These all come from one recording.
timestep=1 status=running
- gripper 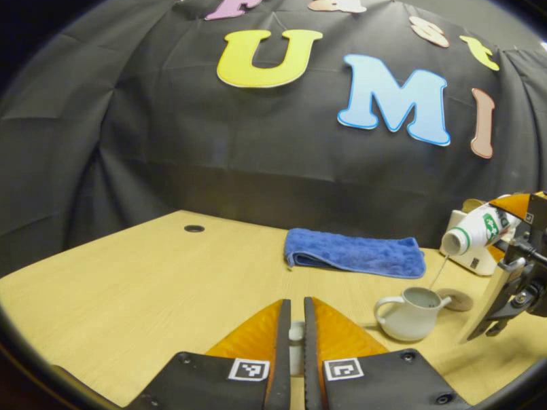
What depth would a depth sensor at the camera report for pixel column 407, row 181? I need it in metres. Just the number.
0.631
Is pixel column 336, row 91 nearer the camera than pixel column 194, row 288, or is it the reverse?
pixel column 194, row 288
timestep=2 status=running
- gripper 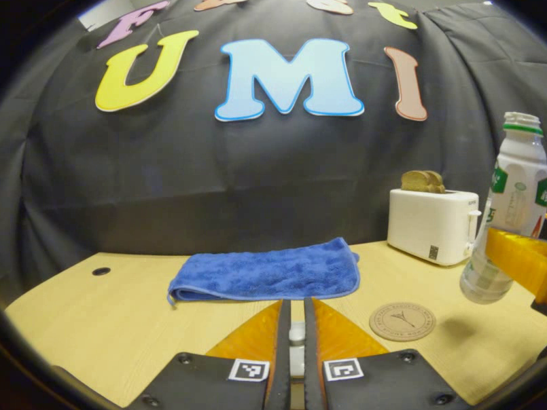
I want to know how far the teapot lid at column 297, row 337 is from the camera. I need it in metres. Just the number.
0.090
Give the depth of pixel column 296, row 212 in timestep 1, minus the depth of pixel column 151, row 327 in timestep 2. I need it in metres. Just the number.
0.473
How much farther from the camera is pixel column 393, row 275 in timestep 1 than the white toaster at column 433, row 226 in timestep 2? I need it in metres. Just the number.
0.059
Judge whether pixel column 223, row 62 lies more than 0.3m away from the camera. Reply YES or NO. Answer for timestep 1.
YES.
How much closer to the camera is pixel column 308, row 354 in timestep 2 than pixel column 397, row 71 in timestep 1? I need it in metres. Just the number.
0.490
